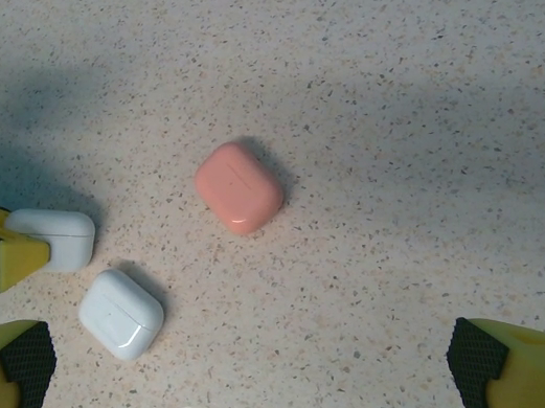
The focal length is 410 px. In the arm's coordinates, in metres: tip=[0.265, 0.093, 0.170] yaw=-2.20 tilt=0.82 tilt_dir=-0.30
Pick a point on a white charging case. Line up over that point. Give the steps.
White charging case: pixel (118, 312)
Going straight down, the gripper lands at: (338, 325)
Offset right in the picture ≈ -0.137 m
Offset up in the picture ≈ 0.008 m
Picture right, in the arm's axes = (cos(yaw), sin(yaw)) = (cos(-2.20), sin(-2.20)) = (-0.589, -0.808)
Picture up, in the arm's axes = (-sin(yaw), cos(yaw)) = (0.808, -0.589)
Move = offset right · picture right + offset up · picture up = -0.137 · (-0.589, -0.808) + 0.008 · (0.808, -0.589) = (0.087, 0.106) m
Goal = tip + move = (0.265, 0.093) + (0.087, 0.106) = (0.352, 0.199) m
Length of the move = √(0.087² + 0.106²) = 0.137 m
Lined up before the move (within 0.02 m)? 0.137 ≥ 0.02, so no
